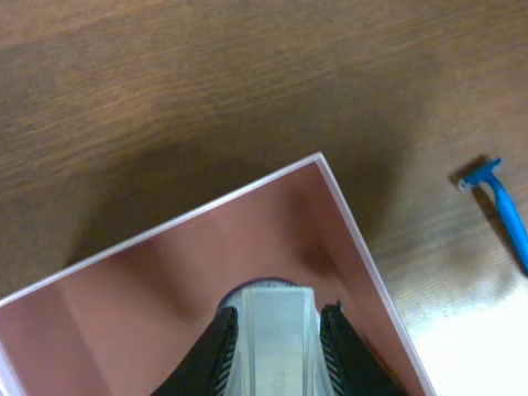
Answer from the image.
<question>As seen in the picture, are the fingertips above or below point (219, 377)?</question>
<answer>Above.</answer>
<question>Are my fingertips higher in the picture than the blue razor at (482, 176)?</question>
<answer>No.</answer>
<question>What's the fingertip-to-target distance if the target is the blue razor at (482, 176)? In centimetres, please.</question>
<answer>28.1 cm.</answer>
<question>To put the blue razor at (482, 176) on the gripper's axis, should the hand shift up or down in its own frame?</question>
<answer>Down.</answer>
